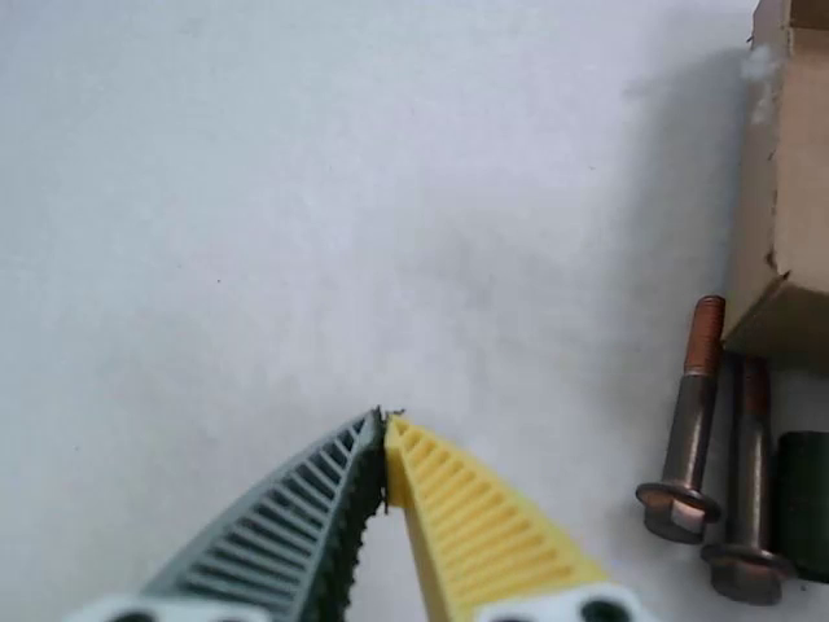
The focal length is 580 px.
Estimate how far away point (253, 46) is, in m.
0.276
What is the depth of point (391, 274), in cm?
21.0
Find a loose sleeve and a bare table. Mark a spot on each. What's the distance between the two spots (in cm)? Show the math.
Loose sleeve: at (806, 506), depth ≈ 14.1 cm
Bare table: at (261, 195), depth ≈ 23.5 cm
Gap in the image plane ≈ 18.2 cm
Depth gap = 23.5 − 14.1 = 9.4 cm
Distance = √(gap in the image plane² + depth gap²) = √(18.2² + 9.4²) = 20.5 cm
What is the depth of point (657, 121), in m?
0.224
